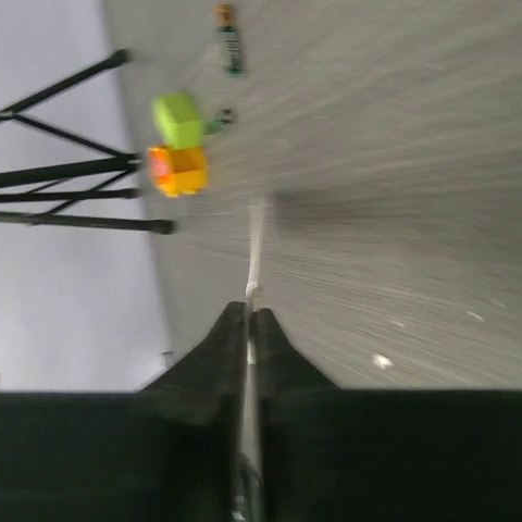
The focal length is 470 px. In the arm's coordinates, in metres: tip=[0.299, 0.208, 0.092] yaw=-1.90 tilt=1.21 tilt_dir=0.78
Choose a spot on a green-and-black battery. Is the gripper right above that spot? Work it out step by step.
Green-and-black battery: pixel (227, 33)
Going straight down, the gripper lands at: (438, 274)
Error right in the picture ≈ -0.188 m
Error up in the picture ≈ 0.081 m
Picture right, in the arm's axes = (cos(yaw), sin(yaw)) = (cos(-1.90), sin(-1.90)) = (-0.323, -0.946)
Picture up, in the arm's axes = (-sin(yaw), cos(yaw)) = (0.946, -0.323)
Move = error right × picture right + error up × picture up = -0.188 × (-0.323, -0.946) + 0.081 × (0.946, -0.323) = (0.137, 0.152) m
New position = tip + move = (0.299, 0.208) + (0.137, 0.152) = (0.436, 0.360) m
Distance to move = √(0.137² + 0.152²) = 0.205 m
Lined up (within 0.02 m)? 0.205 ≥ 0.02, so no
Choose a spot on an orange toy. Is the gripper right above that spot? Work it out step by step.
Orange toy: pixel (176, 165)
Going straight down, the gripper lands at: (438, 274)
Error right in the picture ≈ -0.268 m
Error up in the picture ≈ -0.019 m (measured parallel to the ground, though from here the point appears above the landing spot)
Picture right, in the arm's axes = (cos(yaw), sin(yaw)) = (cos(-1.90), sin(-1.90)) = (-0.323, -0.946)
Picture up, in the arm's axes = (-sin(yaw), cos(yaw)) = (0.946, -0.323)
Move = error right × picture right + error up × picture up = -0.268 × (-0.323, -0.946) + (-0.019) × (0.946, -0.323) = (0.069, 0.260) m
New position = tip + move = (0.299, 0.208) + (0.069, 0.260) = (0.368, 0.468) m
Distance to move = √(0.069² + 0.260²) = 0.269 m
Lined up (within 0.02 m)? 0.269 ≥ 0.02, so no
